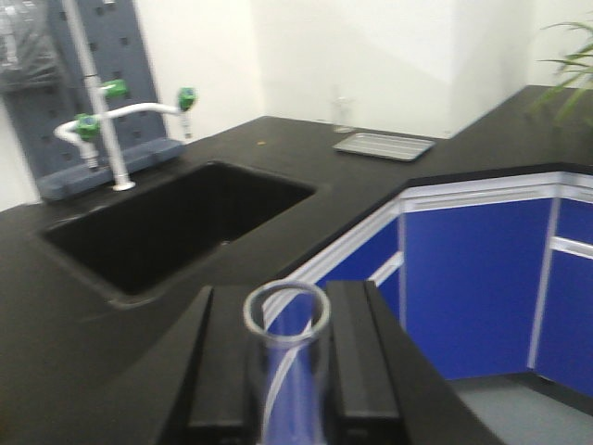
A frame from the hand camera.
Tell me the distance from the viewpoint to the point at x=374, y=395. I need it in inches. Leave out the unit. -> 3.1
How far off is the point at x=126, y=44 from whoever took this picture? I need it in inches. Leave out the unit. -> 48.7
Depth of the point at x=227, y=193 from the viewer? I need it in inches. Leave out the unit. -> 51.5
